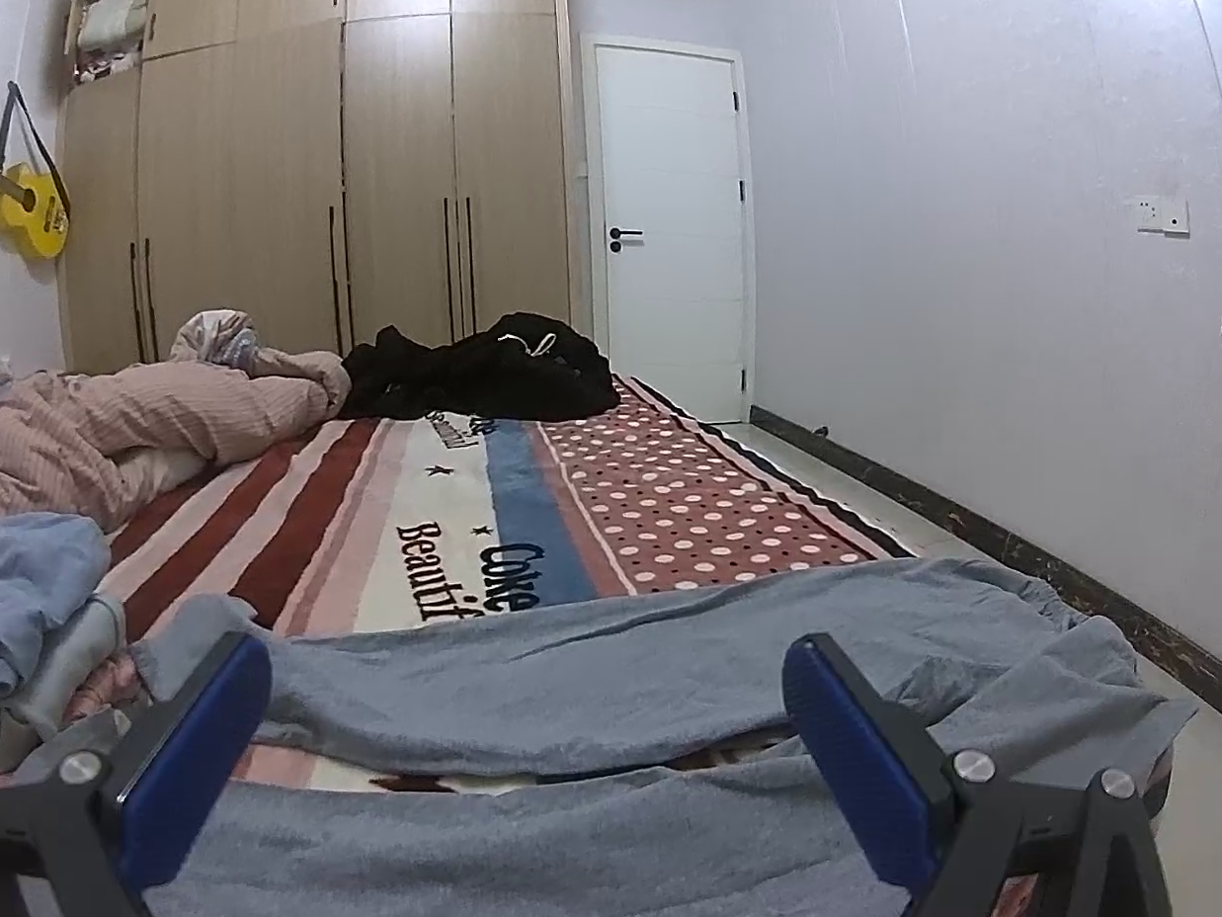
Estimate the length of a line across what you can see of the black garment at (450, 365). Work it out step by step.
True span ≈ 60.4 cm
Opposite edges: (343, 363), (609, 369)
Apparent span = √((609 − 343)² + (369 − 363)²) = 266 px
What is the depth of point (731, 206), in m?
2.78
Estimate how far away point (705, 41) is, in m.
2.49
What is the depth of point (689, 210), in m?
2.76
